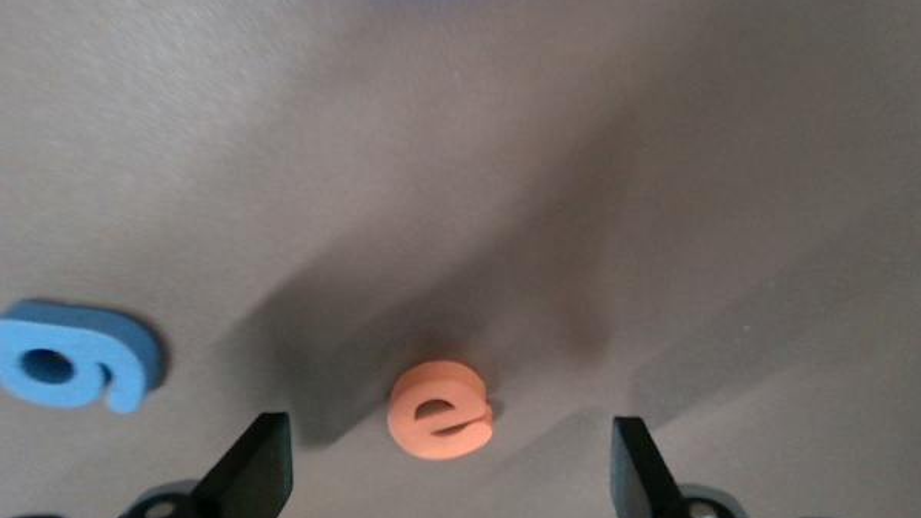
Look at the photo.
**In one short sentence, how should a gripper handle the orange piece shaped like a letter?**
Grip it gently by its outer sides so that the piece is not squashed.

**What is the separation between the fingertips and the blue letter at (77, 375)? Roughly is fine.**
about 93 millimetres

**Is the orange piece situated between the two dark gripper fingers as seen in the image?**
Yes, it is.

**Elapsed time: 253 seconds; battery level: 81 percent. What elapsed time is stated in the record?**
253 seconds

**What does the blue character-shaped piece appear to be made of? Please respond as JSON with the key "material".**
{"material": "foam"}

